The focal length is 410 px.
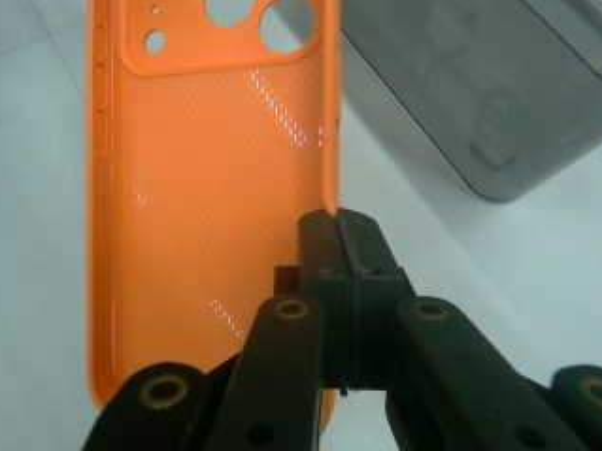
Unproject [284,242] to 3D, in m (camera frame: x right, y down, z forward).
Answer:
(-0.005, 0.005, 0.122)

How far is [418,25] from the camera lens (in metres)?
0.199

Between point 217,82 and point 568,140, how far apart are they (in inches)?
5.38

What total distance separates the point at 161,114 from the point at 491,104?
143mm

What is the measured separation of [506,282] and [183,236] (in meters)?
0.170

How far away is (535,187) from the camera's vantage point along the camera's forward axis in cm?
21.1

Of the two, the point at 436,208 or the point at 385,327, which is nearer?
the point at 385,327

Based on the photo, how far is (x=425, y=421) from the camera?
61 mm

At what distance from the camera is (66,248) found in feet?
0.675

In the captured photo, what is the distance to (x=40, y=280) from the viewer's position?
0.200 metres

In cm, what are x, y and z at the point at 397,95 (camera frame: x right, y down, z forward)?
(5.7, -7.8, 24.5)

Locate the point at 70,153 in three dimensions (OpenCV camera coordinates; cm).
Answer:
(-12.7, -4.0, 22.2)

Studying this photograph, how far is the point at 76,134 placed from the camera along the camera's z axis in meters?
0.226

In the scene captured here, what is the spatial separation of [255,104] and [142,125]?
0.038 m

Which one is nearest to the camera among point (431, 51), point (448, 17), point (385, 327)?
point (385, 327)

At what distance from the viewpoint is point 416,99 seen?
231 millimetres

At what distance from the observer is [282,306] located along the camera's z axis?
2.88 inches

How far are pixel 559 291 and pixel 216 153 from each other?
0.192 meters

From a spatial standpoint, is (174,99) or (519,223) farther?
(519,223)

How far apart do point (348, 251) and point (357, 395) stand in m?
0.129

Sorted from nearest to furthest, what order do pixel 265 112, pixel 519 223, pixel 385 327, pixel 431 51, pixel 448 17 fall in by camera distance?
1. pixel 385 327
2. pixel 265 112
3. pixel 448 17
4. pixel 431 51
5. pixel 519 223

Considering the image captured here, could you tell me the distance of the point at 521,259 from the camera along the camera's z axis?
8.62 inches

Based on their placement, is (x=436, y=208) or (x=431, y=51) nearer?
(x=431, y=51)
